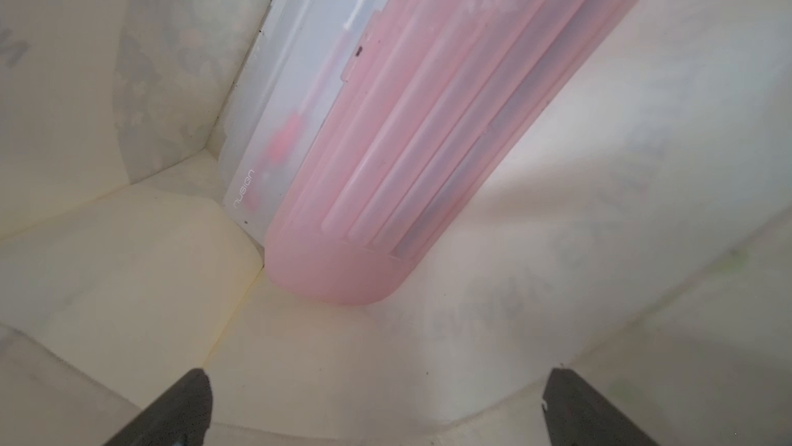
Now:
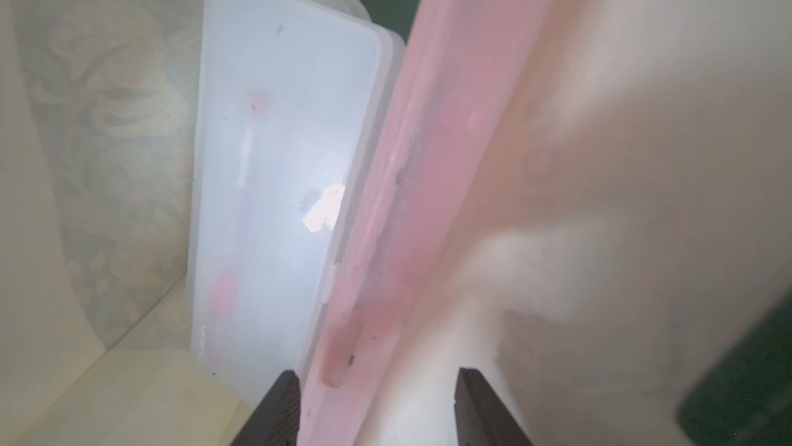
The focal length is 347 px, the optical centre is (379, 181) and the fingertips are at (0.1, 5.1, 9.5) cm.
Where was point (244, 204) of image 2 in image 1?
[342, 47]
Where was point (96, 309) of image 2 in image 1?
[127, 138]
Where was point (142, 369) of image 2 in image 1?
[169, 208]
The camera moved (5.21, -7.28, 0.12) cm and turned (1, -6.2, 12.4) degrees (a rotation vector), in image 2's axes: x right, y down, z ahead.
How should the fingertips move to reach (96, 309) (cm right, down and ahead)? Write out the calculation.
In image 1: (127, 138)
Lens distortion: small, but non-square pixels can throw off triangulation
Depth by eye ≈ 21.7 cm
Right of the camera ≈ -17.7 cm
Down from the camera ≈ 7.4 cm
From the fingertips = (right, down, depth) − fingertips = (-17.7, 7.4, 21.7) − (0.1, 5.1, 9.5) = (-17.8, 2.3, 12.2) cm
Would closing now pinch that exact spot? no
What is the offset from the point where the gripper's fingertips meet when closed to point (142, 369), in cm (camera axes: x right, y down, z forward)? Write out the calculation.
In image 1: (169, 208)
Lens distortion: small, but non-square pixels can throw off triangulation
Depth by eye ≈ 21.4 cm
Right of the camera ≈ -14.6 cm
Down from the camera ≈ 10.8 cm
From the fingertips = (right, down, depth) − fingertips = (-14.6, 10.8, 21.4) − (0.1, 5.1, 9.5) = (-14.7, 5.7, 11.9) cm
Would closing now pinch that exact spot? no
